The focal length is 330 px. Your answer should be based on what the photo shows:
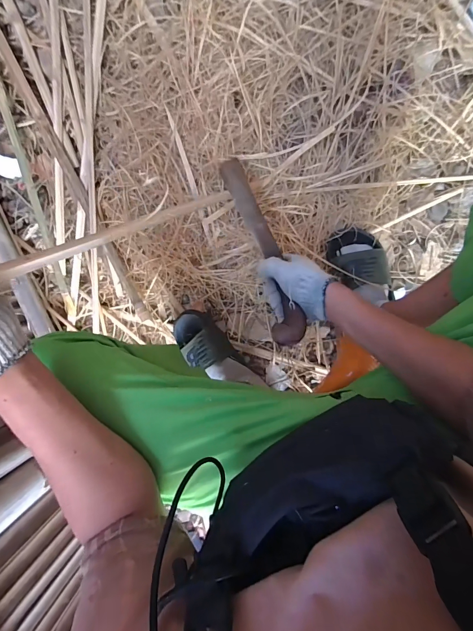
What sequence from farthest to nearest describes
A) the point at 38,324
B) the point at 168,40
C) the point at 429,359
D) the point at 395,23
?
the point at 38,324 → the point at 168,40 → the point at 395,23 → the point at 429,359

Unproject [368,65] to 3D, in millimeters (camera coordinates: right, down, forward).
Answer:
(249, -471, 625)

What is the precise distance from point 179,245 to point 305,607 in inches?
26.40

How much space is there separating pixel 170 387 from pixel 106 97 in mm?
675

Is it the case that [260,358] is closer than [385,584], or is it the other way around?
[385,584]

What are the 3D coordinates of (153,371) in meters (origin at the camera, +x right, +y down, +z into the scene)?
(-0.119, 0.080, 0.475)

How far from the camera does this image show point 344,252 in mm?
694

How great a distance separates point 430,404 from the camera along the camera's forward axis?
1.304ft

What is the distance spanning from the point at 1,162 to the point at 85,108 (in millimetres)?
273

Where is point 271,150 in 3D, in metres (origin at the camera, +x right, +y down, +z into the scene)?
(0.073, -0.346, 0.698)

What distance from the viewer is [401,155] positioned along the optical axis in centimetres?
67.4

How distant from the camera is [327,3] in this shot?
62.8 centimetres

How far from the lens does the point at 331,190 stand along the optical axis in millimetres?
684

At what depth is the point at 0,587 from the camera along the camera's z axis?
59.8 centimetres

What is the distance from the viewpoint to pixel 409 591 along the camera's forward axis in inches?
8.13

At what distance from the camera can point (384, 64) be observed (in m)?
0.625

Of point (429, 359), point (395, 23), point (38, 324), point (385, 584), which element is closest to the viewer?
point (385, 584)

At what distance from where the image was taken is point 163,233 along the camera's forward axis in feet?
2.525

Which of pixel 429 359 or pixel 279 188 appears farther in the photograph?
pixel 279 188

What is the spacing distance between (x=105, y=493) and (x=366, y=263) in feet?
1.956

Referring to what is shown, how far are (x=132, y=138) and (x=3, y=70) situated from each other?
0.339 meters

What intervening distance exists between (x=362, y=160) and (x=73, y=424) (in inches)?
27.09
